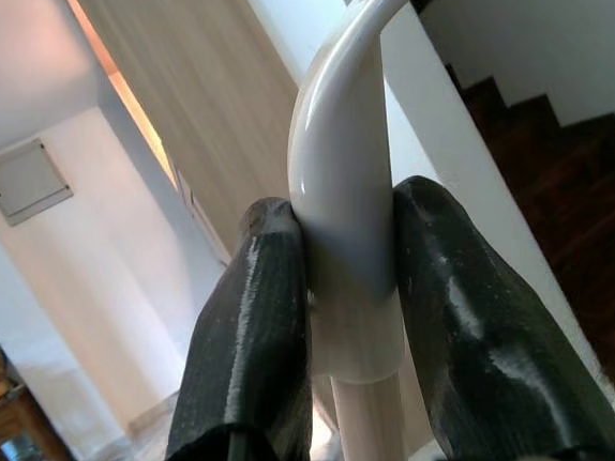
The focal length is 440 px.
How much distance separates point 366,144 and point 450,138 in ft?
2.90

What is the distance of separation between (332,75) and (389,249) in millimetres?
36

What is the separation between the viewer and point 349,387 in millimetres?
106

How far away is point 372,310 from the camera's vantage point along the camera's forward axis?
0.305ft

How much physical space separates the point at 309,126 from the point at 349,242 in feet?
0.08

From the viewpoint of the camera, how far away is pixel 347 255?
0.09 metres

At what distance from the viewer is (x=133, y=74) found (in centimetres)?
119.9

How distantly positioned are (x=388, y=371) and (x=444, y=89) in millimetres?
893

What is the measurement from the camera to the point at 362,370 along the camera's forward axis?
102 millimetres

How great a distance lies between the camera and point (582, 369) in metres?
0.09

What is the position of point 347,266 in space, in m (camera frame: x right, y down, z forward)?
(0.008, 0.007, 0.086)

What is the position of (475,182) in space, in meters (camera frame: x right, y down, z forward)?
(0.354, -0.102, 0.912)

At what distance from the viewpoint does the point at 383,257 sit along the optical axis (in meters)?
0.09

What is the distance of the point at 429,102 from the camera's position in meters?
0.88

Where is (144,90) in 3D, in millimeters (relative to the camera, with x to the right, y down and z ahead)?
(-461, -396, 1206)

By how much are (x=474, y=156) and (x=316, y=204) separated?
2.987 ft

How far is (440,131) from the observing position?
88.8 centimetres
